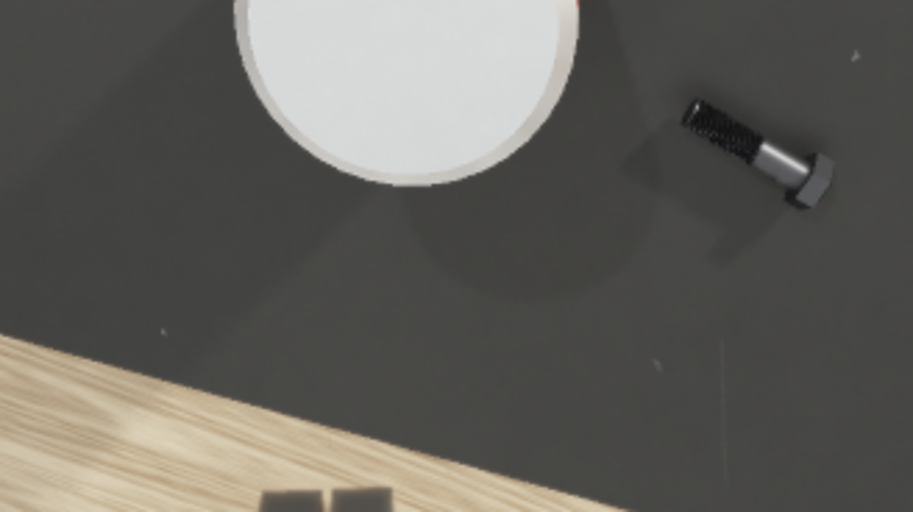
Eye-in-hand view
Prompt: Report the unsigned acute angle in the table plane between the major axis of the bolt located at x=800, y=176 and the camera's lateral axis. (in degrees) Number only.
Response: 29

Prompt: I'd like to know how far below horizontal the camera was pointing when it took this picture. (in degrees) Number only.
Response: 66

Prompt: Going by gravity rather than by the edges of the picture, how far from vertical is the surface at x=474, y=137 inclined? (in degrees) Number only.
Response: 89

